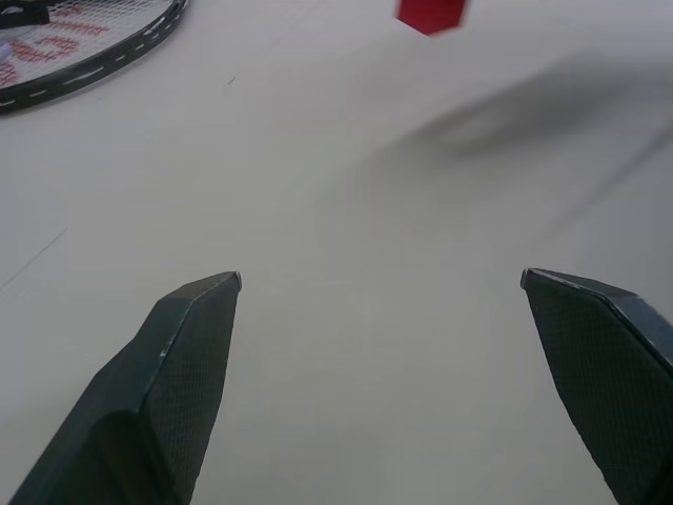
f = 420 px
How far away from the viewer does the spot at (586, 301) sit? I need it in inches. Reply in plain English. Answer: Roughly 3.0 inches.
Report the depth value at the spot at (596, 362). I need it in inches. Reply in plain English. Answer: 2.9 inches or so.
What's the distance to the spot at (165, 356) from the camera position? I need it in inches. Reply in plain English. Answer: Somewhere near 2.4 inches.
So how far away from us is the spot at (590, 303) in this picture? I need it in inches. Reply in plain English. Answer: About 3.0 inches from the camera.
